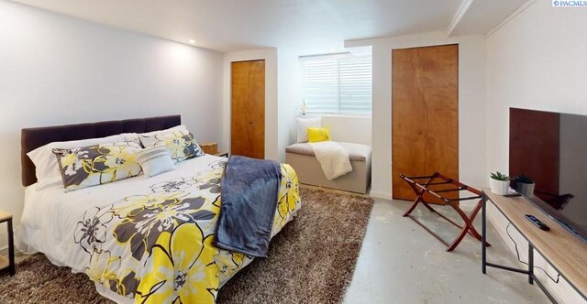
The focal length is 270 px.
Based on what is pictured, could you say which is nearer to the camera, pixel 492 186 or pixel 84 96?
pixel 492 186

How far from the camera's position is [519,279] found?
2.03m

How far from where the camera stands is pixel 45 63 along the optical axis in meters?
2.61

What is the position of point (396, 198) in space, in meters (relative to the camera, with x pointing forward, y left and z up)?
(3.81, -1.46, -0.65)

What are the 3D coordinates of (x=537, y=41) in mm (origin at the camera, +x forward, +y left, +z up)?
(2027, -1838, 831)

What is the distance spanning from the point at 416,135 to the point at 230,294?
2.97 m

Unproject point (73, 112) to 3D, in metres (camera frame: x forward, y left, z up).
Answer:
(2.85, 2.32, 0.42)

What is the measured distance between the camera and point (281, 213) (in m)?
2.59

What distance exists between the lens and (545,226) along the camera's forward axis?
1557 mm

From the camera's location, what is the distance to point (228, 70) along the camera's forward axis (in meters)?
4.88

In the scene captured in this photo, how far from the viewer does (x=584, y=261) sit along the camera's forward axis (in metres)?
1.22

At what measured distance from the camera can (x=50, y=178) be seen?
7.74 feet

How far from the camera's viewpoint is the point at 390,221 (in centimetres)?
309

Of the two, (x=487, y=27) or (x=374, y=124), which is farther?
(x=374, y=124)

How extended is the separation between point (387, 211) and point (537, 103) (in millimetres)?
1854

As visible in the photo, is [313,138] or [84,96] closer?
[84,96]

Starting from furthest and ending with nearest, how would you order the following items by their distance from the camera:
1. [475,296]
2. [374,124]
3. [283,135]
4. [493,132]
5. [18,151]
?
[283,135]
[374,124]
[493,132]
[18,151]
[475,296]

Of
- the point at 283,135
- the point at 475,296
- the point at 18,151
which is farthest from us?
the point at 283,135

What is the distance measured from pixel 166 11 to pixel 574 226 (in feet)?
11.5

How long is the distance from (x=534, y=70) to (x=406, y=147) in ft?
5.69

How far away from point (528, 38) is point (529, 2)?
270 millimetres

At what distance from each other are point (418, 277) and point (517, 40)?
2.21 m

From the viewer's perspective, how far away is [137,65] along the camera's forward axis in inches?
135
